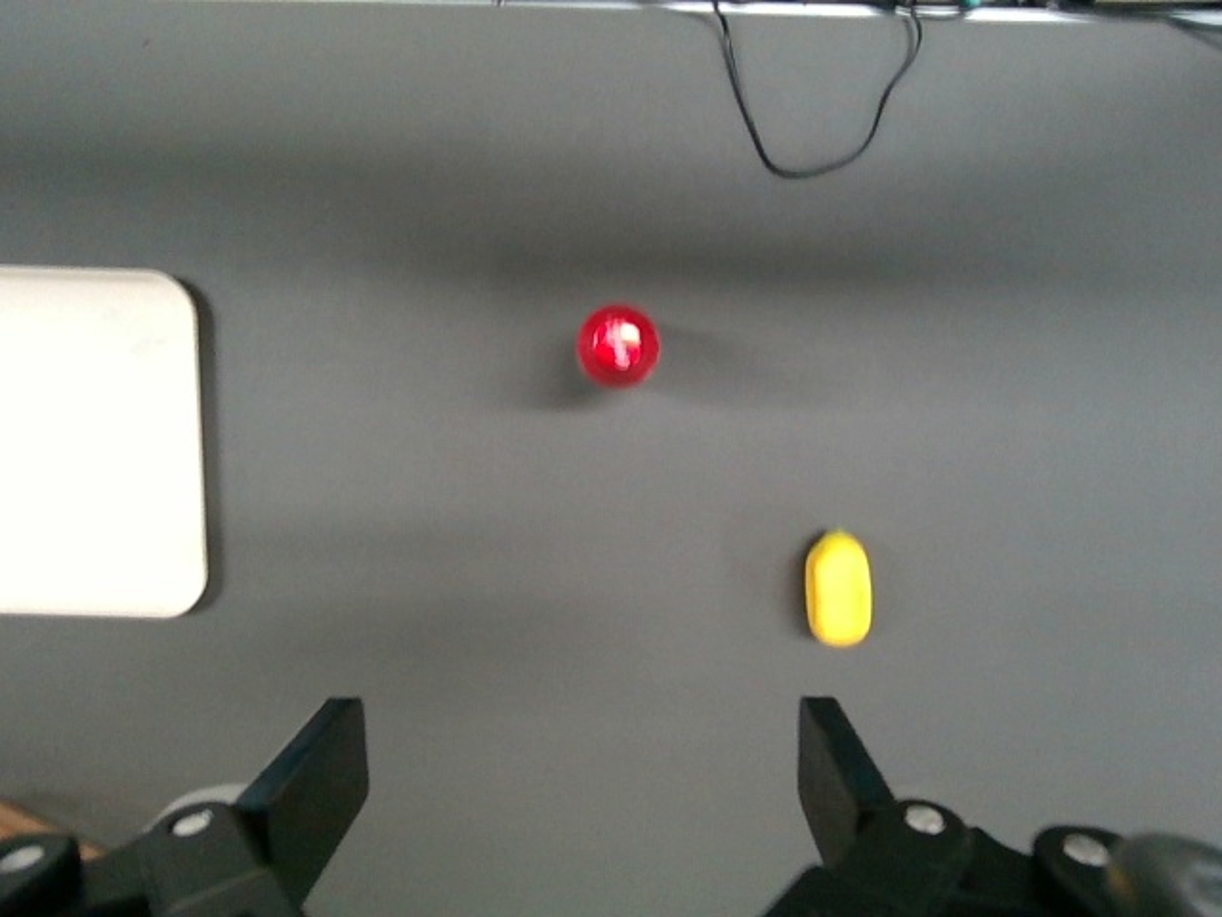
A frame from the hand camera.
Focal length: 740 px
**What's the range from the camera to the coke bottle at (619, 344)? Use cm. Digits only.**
40.6

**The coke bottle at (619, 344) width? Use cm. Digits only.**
4.9

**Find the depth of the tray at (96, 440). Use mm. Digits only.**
564

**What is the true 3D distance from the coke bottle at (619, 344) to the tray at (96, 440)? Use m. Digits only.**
0.437

